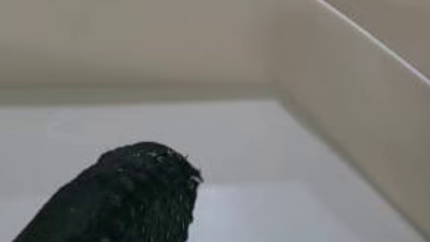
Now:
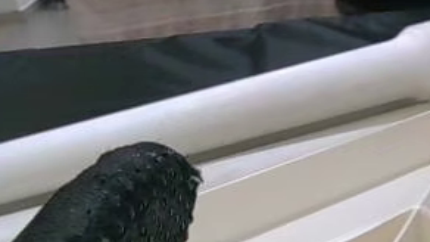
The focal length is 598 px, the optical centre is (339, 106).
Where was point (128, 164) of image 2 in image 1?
on the gripper
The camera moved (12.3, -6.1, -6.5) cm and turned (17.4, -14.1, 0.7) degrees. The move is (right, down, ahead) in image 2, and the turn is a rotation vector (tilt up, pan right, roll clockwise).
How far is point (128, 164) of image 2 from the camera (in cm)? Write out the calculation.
In image 1: it moves with the camera, so can't triangulate
Estimated depth: about 8.5 cm
